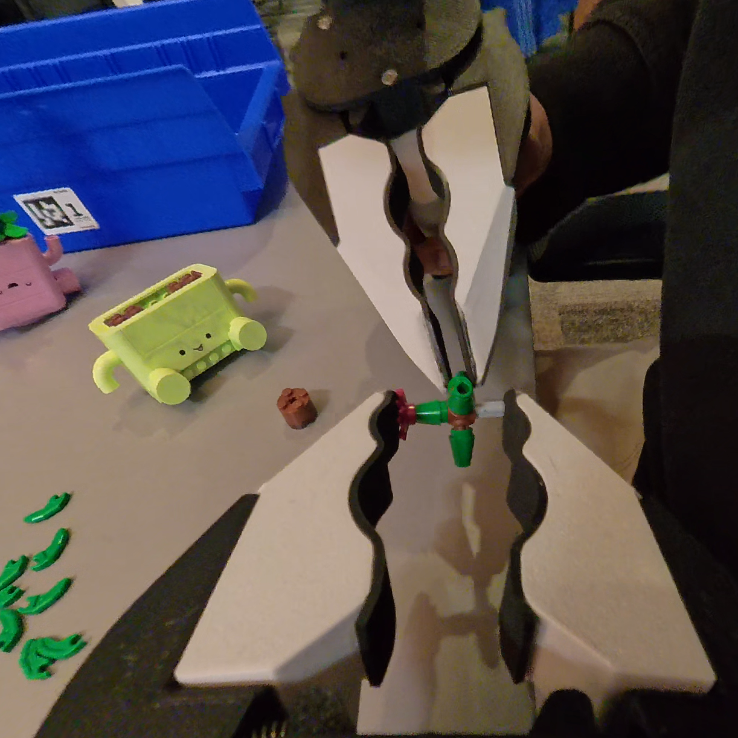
### The point at (116, 418) to the point at (78, 517), how far?
(A) 4 centimetres
(B) 6 centimetres
(C) 10 centimetres
B

### Which is the closer of the two, the point at (116, 418) or the point at (167, 667)?
(A) the point at (167, 667)
(B) the point at (116, 418)
A

### Please give distance of the point at (264, 604) from the point at (115, 604).
(A) 17 centimetres
(B) 32 centimetres
A

### How far back from the lens is the point at (264, 604)?
(A) 7 centimetres
(B) 4 centimetres
A

### Estimate the distance between the camera and the point at (585, 503).
(A) 3 centimetres
(B) 8 centimetres
(C) 5 centimetres
B

